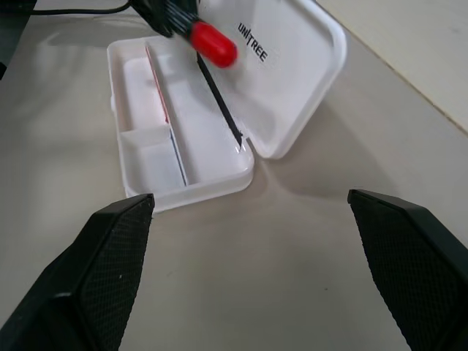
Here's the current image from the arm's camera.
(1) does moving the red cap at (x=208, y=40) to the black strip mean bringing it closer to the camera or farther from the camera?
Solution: farther
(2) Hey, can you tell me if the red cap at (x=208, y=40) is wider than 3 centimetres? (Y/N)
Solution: N
